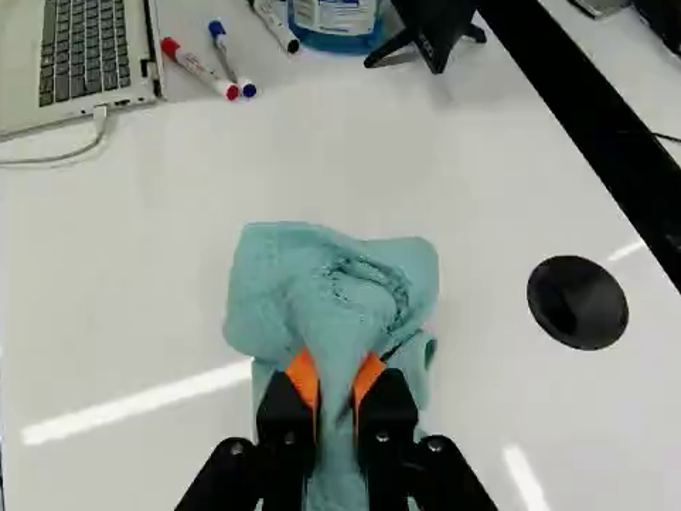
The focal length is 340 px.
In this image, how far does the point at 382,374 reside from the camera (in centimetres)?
13.0

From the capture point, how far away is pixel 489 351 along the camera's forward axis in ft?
0.928

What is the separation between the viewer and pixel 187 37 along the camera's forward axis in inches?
17.85

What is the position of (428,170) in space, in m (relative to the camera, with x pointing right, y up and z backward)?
(0.091, 0.086, -0.367)

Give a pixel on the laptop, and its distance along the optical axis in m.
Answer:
[92,34], 0.432 m

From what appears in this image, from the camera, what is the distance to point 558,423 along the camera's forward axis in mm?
257

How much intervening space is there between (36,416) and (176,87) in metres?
0.364

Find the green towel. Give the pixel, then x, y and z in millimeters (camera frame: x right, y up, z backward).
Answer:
(332, 293), at (-4, -18, -151)

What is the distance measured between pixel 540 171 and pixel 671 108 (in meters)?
0.193

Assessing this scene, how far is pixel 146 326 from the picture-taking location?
285 mm

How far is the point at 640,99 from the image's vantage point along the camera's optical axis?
411 millimetres

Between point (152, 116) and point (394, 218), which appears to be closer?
point (394, 218)

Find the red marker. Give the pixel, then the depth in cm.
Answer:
(197, 65), 41.0 cm

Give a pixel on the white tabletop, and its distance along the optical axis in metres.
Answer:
(126,275), 0.307 metres

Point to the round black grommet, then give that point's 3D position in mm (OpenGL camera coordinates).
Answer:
(575, 302), at (213, -43, -304)

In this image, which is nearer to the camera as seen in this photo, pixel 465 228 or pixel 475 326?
pixel 475 326

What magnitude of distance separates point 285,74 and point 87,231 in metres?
0.277

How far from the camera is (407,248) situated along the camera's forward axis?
180mm

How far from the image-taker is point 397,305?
161 mm

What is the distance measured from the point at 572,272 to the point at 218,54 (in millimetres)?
460

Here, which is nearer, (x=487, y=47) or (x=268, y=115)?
(x=268, y=115)

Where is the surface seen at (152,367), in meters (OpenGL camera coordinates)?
(-0.156, -0.093, -0.269)
